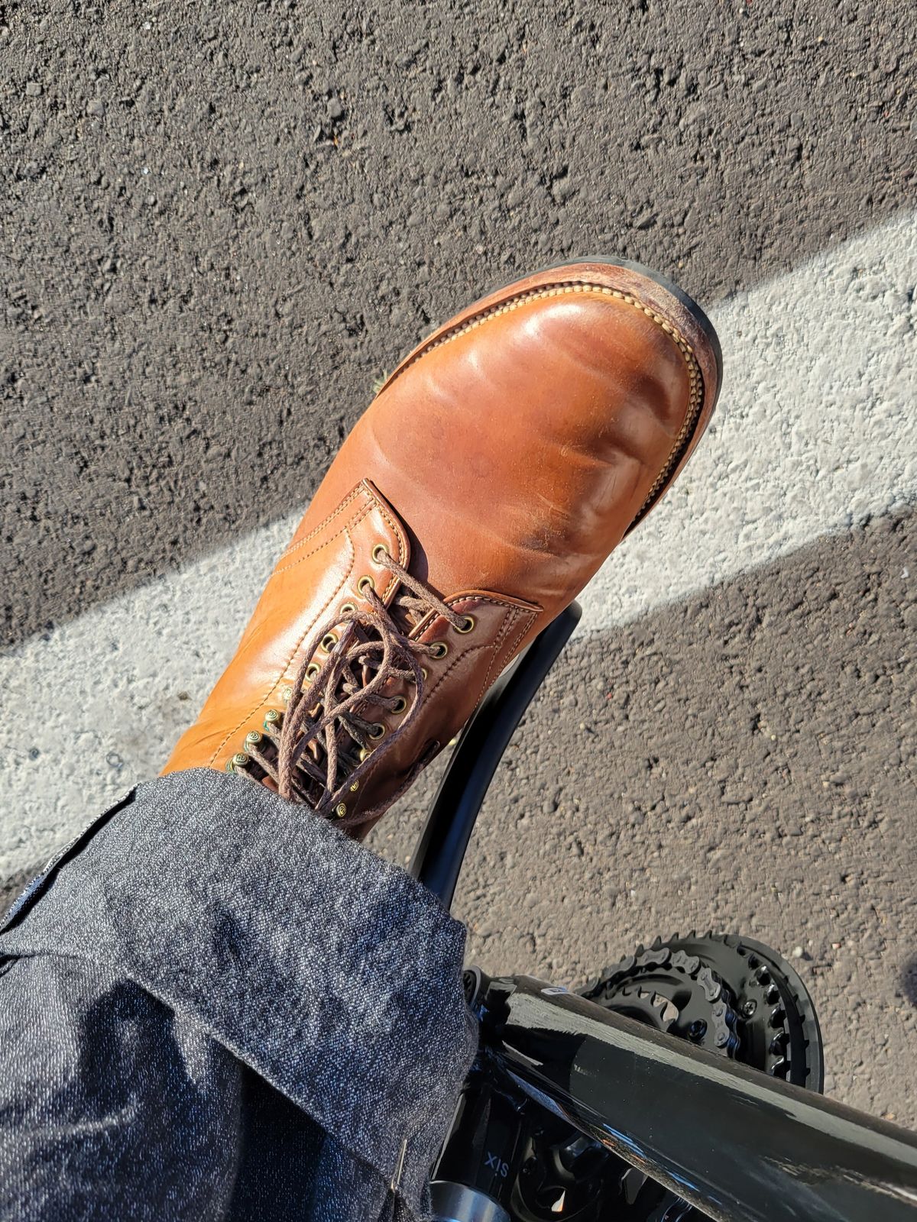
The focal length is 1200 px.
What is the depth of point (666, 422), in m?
0.434
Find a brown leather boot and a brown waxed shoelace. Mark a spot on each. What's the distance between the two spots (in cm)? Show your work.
Brown leather boot: pixel (458, 529), depth: about 44.7 cm
Brown waxed shoelace: pixel (348, 694), depth: about 43.1 cm
Offset across the image: about 7.2 cm
Depth offset = 44.7 - 43.1 = 1.6 cm
Total distance = sqrt(offset across the image^2 + depth offset^2) = sqrt(7.2^2 + 1.6^2) = 7.4 cm
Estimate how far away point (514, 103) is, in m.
0.498
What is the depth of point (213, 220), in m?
0.511
